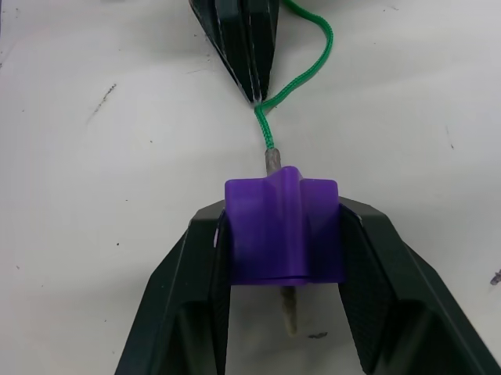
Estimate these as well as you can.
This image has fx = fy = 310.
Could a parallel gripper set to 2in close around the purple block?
Yes

